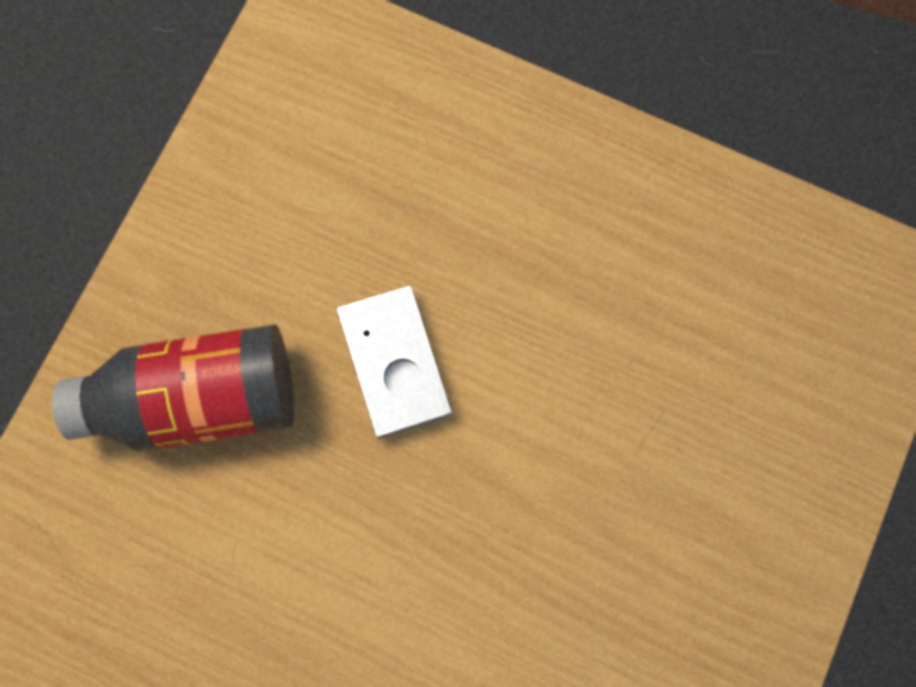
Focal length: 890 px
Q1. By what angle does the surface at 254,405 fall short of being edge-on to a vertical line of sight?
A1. 52°

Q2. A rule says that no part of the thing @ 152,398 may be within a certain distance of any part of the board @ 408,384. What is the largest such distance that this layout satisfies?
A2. 3.1 cm

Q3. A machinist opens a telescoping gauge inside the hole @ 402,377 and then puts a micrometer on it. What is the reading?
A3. 2.0 cm

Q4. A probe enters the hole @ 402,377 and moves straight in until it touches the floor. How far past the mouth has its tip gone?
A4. 1.0 cm

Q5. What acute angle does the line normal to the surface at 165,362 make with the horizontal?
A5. 65°

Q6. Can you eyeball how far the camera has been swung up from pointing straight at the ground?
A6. 11°

